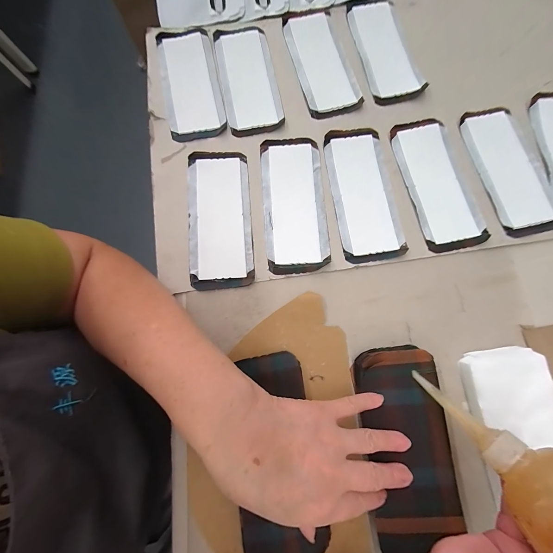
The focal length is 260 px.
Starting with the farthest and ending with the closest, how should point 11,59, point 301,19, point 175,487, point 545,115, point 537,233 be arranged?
point 11,59 → point 301,19 → point 545,115 → point 537,233 → point 175,487

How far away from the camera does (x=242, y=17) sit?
0.383 meters

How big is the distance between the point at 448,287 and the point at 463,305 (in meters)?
0.024

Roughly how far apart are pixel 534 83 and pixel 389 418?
0.460 meters

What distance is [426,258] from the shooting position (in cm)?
29.5

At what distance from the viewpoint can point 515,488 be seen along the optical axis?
0.176 meters

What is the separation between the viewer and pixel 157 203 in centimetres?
30.8

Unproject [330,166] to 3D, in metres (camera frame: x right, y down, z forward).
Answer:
(0.066, -0.135, 0.322)

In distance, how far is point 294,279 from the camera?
28.9 centimetres

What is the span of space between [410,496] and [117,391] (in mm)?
279

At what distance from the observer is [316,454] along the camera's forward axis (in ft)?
0.604

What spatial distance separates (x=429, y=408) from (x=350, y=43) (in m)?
0.463

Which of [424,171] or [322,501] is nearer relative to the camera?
[322,501]

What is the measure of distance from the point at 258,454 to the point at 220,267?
17.7 centimetres

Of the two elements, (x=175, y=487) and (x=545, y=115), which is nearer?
(x=175, y=487)

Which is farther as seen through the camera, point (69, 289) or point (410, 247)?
point (410, 247)

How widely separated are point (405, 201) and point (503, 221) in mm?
110

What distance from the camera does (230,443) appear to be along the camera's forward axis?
0.563 ft

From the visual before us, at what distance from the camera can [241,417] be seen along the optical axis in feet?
0.587

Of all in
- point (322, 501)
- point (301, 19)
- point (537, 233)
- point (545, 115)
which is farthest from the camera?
point (301, 19)

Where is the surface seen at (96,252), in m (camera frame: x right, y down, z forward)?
(-0.176, -0.023, 0.255)

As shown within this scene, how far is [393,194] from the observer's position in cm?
31.1

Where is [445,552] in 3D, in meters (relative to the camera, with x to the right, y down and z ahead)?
(0.120, 0.196, 0.186)
